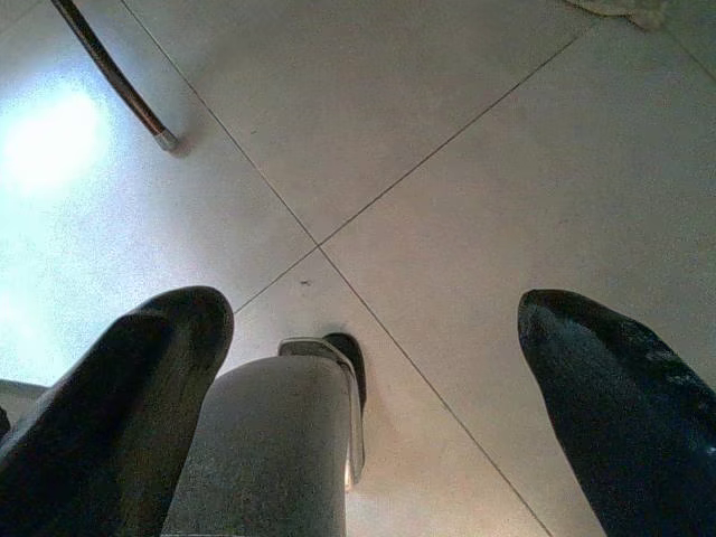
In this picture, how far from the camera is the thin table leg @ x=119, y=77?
roughly 543 mm
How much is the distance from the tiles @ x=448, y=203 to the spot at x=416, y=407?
roughly 281 mm
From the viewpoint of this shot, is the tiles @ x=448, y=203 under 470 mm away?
no
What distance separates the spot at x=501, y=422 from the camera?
roughly 601 mm
